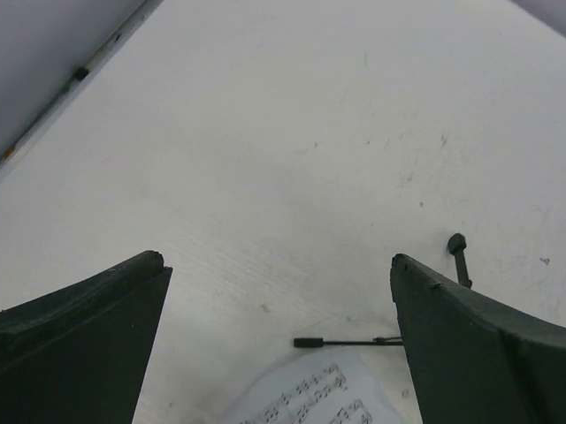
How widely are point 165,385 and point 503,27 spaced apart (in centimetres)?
51.5

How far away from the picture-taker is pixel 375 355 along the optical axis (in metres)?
0.32

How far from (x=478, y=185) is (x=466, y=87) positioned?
113 mm

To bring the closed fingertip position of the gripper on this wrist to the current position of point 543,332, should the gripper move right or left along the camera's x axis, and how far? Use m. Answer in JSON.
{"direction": "right", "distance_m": 0.053}

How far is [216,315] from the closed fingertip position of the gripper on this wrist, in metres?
0.17

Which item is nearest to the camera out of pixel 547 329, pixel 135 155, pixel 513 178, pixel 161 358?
pixel 547 329

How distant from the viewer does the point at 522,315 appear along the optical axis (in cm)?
8.6

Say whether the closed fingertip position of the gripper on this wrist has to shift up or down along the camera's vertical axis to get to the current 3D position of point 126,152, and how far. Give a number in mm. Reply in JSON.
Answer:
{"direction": "up", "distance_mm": 69}

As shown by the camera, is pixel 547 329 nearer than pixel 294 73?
Yes

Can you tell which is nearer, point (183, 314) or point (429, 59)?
point (183, 314)

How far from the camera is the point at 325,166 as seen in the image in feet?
1.16

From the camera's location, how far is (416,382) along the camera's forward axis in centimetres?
11.5

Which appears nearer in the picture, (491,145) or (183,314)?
(183,314)

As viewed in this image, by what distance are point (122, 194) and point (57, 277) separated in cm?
7.9

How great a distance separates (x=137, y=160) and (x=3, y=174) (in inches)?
4.02

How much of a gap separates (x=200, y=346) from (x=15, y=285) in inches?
5.62

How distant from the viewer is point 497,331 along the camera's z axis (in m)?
0.07

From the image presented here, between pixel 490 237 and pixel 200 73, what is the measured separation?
12.49 inches

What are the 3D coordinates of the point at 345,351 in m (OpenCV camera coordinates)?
(0.052, 0.115, 0.312)

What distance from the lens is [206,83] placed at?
0.35 metres

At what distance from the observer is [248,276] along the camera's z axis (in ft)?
1.03

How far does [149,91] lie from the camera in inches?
13.43

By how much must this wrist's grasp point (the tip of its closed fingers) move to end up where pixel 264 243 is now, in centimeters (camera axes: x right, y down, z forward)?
(-1.3, 0.8, 17.5)

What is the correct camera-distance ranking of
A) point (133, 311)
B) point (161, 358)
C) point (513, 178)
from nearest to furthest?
point (133, 311)
point (161, 358)
point (513, 178)

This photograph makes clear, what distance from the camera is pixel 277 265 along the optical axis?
0.32m

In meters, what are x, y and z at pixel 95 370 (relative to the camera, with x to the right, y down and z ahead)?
(-0.047, 0.040, 0.096)

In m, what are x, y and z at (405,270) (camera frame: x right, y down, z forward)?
(0.041, 0.020, 0.127)
